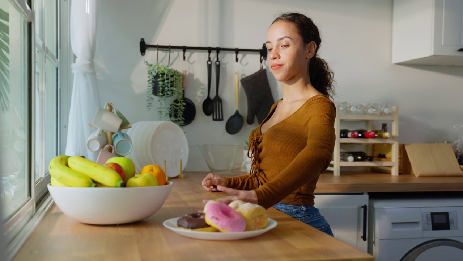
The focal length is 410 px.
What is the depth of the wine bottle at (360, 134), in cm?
223.8
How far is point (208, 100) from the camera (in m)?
2.35
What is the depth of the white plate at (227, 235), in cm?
71.1
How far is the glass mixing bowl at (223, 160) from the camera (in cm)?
205.7
